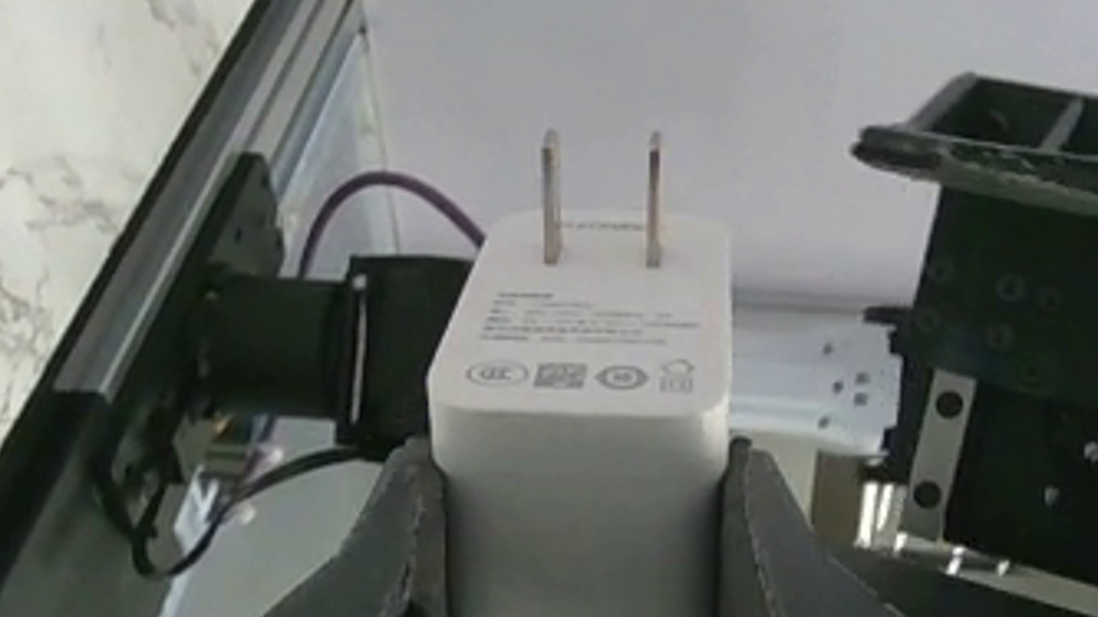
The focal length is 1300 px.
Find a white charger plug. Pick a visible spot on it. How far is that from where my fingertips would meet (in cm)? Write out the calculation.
Where the fingertips would meet: at (598, 466), depth ≈ 14.9 cm
White charger plug: at (581, 367), depth ≈ 13.4 cm
Ahead = object depth - fingertip depth = 13.4 - 14.9 = -1.5 cm
Right of the fingertips ≈ -0.2 cm
Down from the fingertips ≈ -1.2 cm
Distance = sqrt(ahead^2 + right^2 + down^2) = sqrt((-1.5)^2 + (-0.2)^2 + (-1.2)^2) = 1.9 cm
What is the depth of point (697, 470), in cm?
13.0
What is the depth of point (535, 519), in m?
0.133
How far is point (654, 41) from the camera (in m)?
0.810
